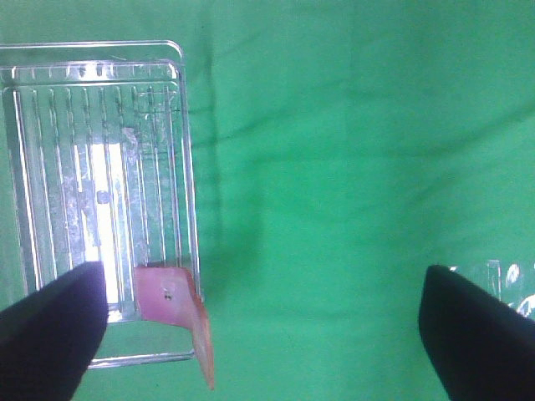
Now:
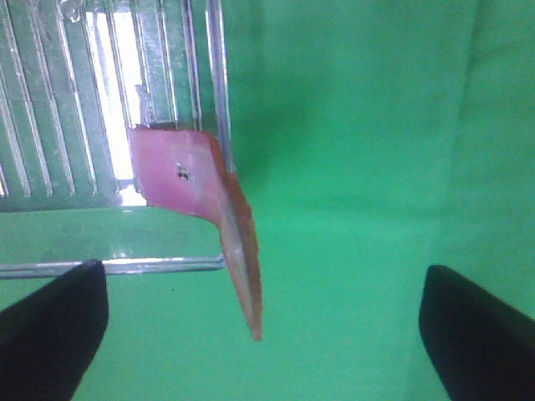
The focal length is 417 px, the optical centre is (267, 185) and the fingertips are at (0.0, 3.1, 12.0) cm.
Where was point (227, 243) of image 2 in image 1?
[197, 341]
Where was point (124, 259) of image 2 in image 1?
[126, 356]
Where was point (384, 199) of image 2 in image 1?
[305, 307]
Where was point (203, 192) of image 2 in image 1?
[181, 308]
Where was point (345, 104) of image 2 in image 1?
[274, 244]
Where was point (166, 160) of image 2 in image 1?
[157, 287]
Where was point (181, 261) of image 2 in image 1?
[166, 355]
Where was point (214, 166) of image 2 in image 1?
[188, 290]
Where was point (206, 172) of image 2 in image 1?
[183, 294]
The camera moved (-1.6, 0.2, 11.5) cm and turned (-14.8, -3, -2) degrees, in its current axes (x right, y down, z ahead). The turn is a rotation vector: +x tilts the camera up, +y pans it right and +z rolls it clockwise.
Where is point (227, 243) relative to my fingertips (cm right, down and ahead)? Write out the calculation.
In image 1: (197, 341)
Lens distortion: small, but there's too little parallax to triangulate reliably
Estimated depth ≈ 14.0 cm
Right of the camera = (x − centre x) × depth ÷ focal length = (227 − 267) × 14.0 ÷ 417 = -1.3 cm
Down from the camera = (y − centre y) × depth ÷ focal length = (243 − 185) × 14.0 ÷ 417 = 1.9 cm
Offset = (right, down, depth) − fingertips = (-1.3, 1.9, 14.0) − (0.0, 3.1, 12.0) = (-1.3, -1.2, 2.0) cm
Between the fingers? no
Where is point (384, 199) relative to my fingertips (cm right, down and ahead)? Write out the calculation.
In image 1: (305, 307)
Lens distortion: small
With the camera's turn undone = (305, 307) rotated by (14.8, 3, 2) degrees = (323, 198)
Disparity in x = 323 − 384 = -61 px
Pixels from centre = 323 − 267 = 56 px
Depth = (focal length × move right − pixels from centre × move ahead) ÷ disparity = (417 × (-1.6) − 56 × 11.5) ÷ (-61) = (-667.2 − 644) ÷ (-61) = -1311.2 ÷ (-61) = 21.5 cm
Right of the camera = (x − centre x) × depth ÷ focal length = (384 − 267) × 21.5 ÷ 417 = 6.0 cm
Down from the camera = (y − centre y) × depth ÷ focal length = (199 − 185) × 21.5 ÷ 417 = 0.7 cm
Offset = (right, down, depth) − fingertips = (6.0, 0.7, 21.5) − (0.0, 3.1, 12.0) = (6.0, -2.4, 9.5) cm
Between the fingers? no
